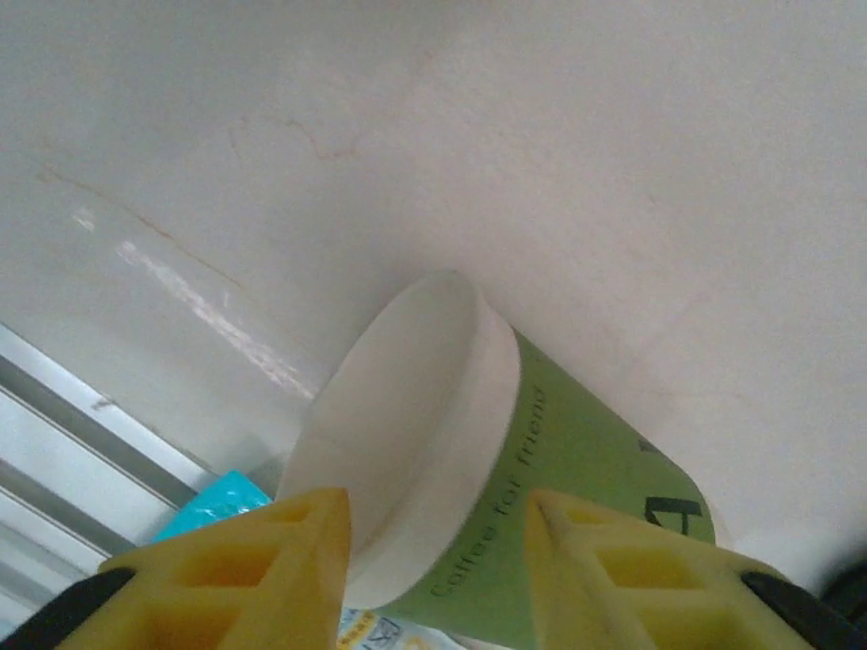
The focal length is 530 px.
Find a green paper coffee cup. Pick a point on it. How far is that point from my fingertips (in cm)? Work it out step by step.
Where the fingertips would meet: at (438, 515), depth ≈ 9.4 cm
Green paper coffee cup: at (462, 467), depth ≈ 9.4 cm
Ahead = object depth - fingertip depth = 9.4 - 9.4 = 0.0 cm
Right of the fingertips ≈ 0.4 cm
Down from the fingertips ≈ -0.8 cm
Straight-line distance = √(ahead² + right² + down²) = √(0.0² + 0.4² + (-0.8)²) = 0.9 cm
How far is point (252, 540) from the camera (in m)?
0.07
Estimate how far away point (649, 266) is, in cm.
17.9
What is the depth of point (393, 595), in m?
0.10
